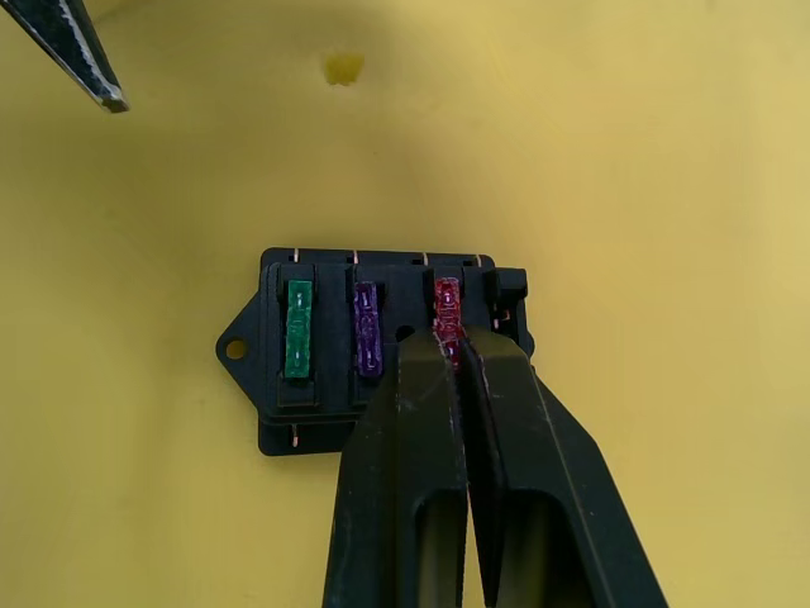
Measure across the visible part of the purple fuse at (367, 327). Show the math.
Actual size ≈ 2.1 cm
Edge pixels: (364, 282), (371, 377)
Apparent size = √((371 - 364)² + (377 - 282)²) = 95 px
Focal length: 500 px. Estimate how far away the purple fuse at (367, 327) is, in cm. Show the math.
Distance = focal length × actual size / apparent size = 500 × 2.1 / 95 = 11.1 cm
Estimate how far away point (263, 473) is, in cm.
11.5
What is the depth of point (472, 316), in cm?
12.0
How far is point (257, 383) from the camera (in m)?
0.12
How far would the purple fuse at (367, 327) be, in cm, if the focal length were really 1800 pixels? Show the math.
Distance = focal length × actual size / apparent size = 1800 × 2.1 / 95 = 39.8 cm
